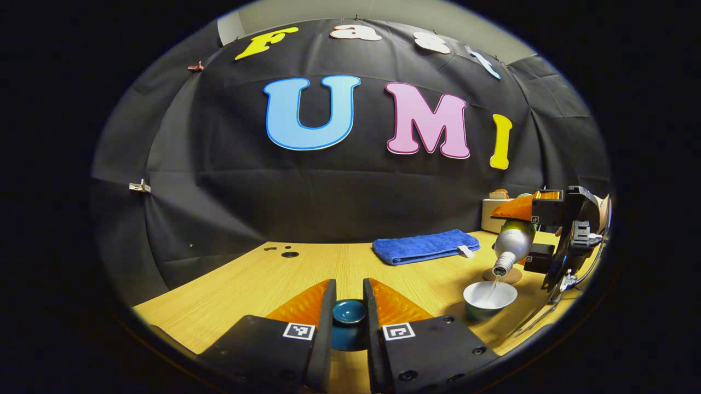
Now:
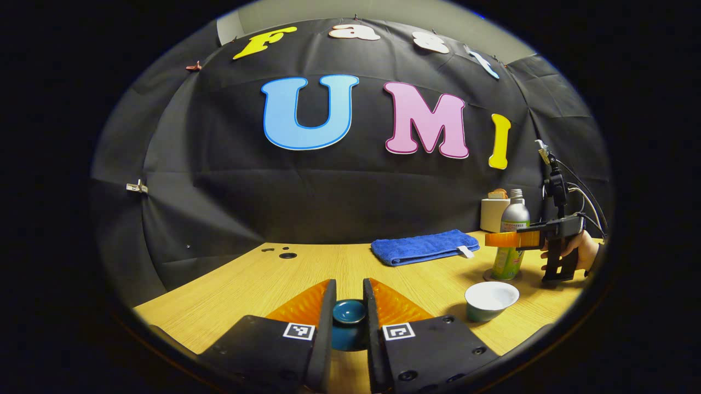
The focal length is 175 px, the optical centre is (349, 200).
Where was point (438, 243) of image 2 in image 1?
[439, 242]
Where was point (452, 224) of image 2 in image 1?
[452, 224]
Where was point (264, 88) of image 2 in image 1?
[266, 89]
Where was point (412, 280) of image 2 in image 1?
[412, 279]
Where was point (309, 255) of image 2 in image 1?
[311, 254]
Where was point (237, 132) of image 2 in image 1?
[240, 132]
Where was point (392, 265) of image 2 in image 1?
[393, 264]
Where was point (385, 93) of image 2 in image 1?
[386, 93]
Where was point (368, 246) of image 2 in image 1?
[369, 245]
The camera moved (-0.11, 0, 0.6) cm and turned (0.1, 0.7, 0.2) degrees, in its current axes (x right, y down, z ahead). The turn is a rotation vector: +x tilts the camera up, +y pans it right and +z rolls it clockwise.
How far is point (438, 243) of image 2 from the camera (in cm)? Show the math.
Match in image 1: (439, 242)
Lens distortion: too large to triangulate
Depth ≈ 48.8 cm
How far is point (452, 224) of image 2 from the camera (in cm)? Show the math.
Match in image 1: (452, 224)
Lens distortion: too large to triangulate
Depth ≈ 64.7 cm
